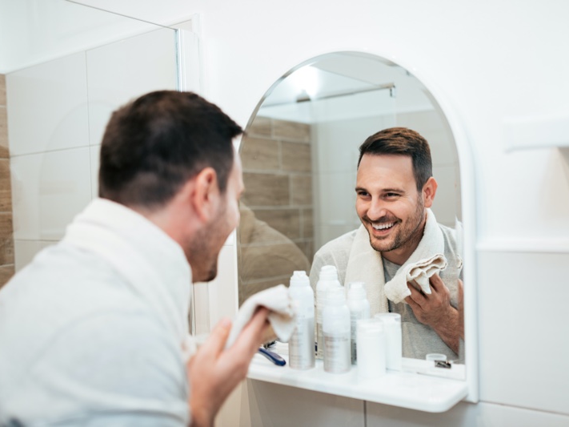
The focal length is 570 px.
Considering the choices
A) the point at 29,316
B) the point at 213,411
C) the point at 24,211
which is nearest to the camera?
the point at 29,316

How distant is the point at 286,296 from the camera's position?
1009mm

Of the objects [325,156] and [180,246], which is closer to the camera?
[180,246]

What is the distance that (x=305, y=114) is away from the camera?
55.0 inches

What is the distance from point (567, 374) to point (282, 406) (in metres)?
0.64

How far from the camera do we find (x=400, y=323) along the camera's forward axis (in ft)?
3.91

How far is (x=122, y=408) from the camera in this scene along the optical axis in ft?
2.25

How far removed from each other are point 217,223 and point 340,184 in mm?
446

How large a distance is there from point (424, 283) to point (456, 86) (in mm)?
402

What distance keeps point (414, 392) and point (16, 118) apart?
3.51 feet

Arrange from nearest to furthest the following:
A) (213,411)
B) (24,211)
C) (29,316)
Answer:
1. (29,316)
2. (213,411)
3. (24,211)

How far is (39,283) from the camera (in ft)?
2.53

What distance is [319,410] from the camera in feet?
4.29

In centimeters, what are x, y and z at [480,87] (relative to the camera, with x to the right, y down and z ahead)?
(38, -24, 110)

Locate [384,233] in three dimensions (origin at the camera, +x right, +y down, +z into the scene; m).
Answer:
(0.22, 0.04, 1.25)

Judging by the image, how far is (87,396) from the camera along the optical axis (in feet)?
2.24

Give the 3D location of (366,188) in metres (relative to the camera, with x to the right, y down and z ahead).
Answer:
(0.18, -0.06, 1.27)

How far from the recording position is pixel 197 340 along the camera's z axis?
1.46m

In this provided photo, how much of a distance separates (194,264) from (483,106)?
24.5 inches

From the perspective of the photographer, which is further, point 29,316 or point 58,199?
point 58,199

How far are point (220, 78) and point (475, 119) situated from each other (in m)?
0.68

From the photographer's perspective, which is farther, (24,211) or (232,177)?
(24,211)

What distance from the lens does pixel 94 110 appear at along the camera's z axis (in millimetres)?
1416
